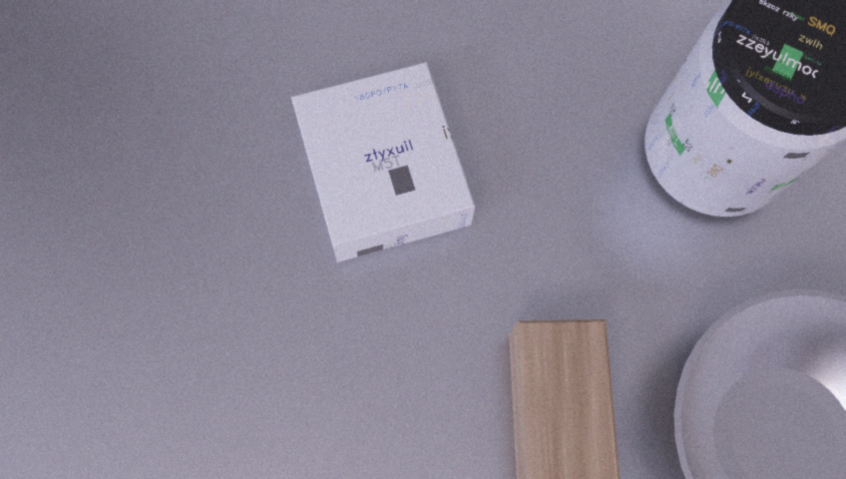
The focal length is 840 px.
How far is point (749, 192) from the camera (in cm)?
39.4
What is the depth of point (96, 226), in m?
0.426
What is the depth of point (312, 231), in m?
0.427
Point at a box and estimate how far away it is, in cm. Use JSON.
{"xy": [383, 161], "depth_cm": 40.7}
